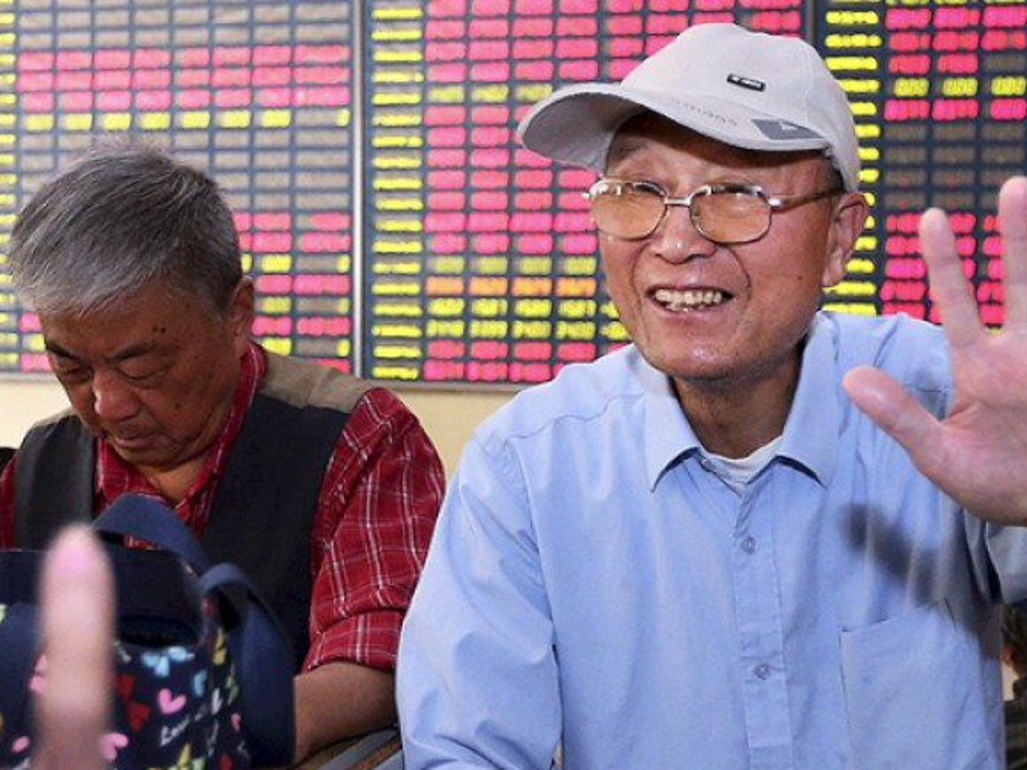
How far is the white baseball cap from where the picture was taken? Answer in a sentence. Answer: I'd estimate 1.87 m.
Which is nearer to the camera, would you say: the red plaid shirt at pixel (343, 533) or the elderly man in blue shirt at pixel (772, 568)? Tell me briefly. Answer: Looks like the elderly man in blue shirt.
Figure out whether pixel (570, 502) or pixel (979, 403) is nearer the camera. Answer in a sentence. Answer: Pixel (979, 403) is closer to the camera.
Measure how far the red plaid shirt at pixel (343, 533) and the elderly man in blue shirt at pixel (772, 568) are from each other. Answer in a sentence. Answer: That's roughly 0.53 m.
Does pixel (330, 392) appear closer to the camera than pixel (575, 472) in this picture? Answer: no
From the viewpoint of this shot, is the eyeglasses under 4.5 m away? Answer: yes
How far is pixel (330, 392) to the white baseball cap at pixel (706, 100)? Tell me briefly. Answer: Roughly 0.66 m in a straight line.
Any idea how far pixel (570, 502) is from the eyeglasses at pixel (701, 206)? Tell me briefly. Answer: ~0.24 m
